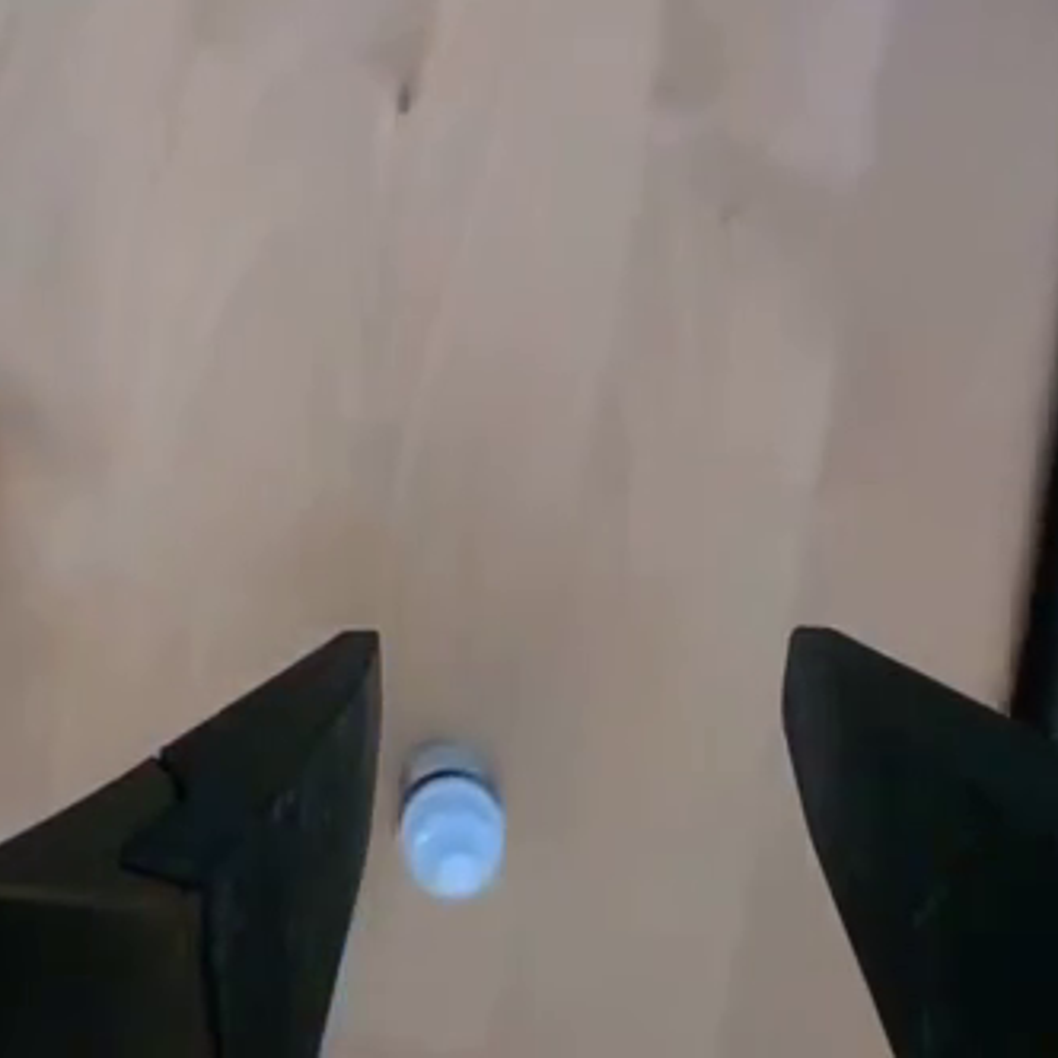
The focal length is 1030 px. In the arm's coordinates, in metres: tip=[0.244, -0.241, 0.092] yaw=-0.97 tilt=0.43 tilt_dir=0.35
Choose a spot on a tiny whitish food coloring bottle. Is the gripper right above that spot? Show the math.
Tiny whitish food coloring bottle: pixel (447, 820)
Going straight down, the gripper lands at: (449, 617)
Offset right in the picture: about -0.004 m
Offset up in the picture: about -0.035 m
Picture right, in the arm's axes = (cos(yaw), sin(yaw)) = (cos(-0.97), sin(-0.97)) = (0.565, -0.825)
Picture up, in the arm's axes = (-sin(yaw), cos(yaw)) = (0.825, 0.565)
Move = offset right * picture right + offset up * picture up = -0.004 * (0.565, -0.825) + (-0.035) * (0.825, 0.565) = (-0.031, -0.016) m
Target = tip + move = (0.244, -0.241) + (-0.031, -0.016) = (0.213, -0.257) m
Length of the move = sqrt((-0.031)^2 + (-0.016)^2) = 0.035 m
Lined up (within 0.02 m)? 0.035 >= 0.02, so no
